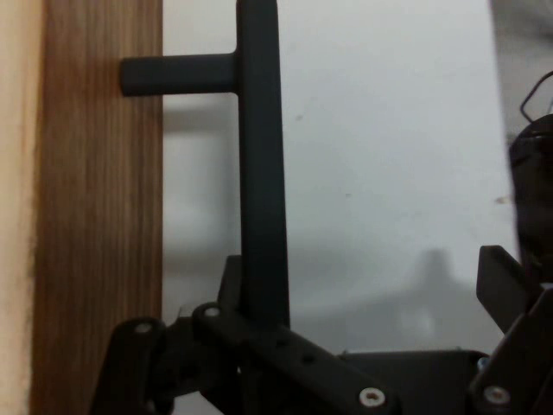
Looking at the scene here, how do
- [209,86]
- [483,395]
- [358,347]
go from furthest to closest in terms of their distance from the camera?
1. [358,347]
2. [209,86]
3. [483,395]

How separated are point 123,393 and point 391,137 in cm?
17.9

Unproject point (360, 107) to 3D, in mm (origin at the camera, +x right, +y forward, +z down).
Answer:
(40, 249, -47)

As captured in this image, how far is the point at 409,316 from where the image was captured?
0.23 metres

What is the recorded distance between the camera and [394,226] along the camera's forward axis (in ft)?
0.78

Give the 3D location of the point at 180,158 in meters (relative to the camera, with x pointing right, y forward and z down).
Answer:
(-0.046, 0.249, -0.023)

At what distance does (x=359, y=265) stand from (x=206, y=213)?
7.4cm

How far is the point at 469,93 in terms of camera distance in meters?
0.25

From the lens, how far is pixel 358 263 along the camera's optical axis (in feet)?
0.77

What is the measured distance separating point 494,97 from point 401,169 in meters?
0.06

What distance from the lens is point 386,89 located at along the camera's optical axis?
250 mm

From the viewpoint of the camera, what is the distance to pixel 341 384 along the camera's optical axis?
9.9cm

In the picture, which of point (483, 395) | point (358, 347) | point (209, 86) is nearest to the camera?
point (483, 395)

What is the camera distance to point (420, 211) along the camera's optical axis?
0.24 metres

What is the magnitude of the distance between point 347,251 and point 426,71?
94mm

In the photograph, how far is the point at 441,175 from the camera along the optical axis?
9.44 inches

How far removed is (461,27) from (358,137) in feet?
0.24

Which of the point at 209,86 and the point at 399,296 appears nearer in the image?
the point at 209,86

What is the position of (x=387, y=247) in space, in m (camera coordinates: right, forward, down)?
(0.050, 0.235, 0.018)

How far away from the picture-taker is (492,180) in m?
0.24

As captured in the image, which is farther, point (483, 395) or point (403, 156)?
point (403, 156)

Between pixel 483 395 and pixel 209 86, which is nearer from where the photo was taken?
pixel 483 395

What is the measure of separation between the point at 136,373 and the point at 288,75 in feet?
0.59
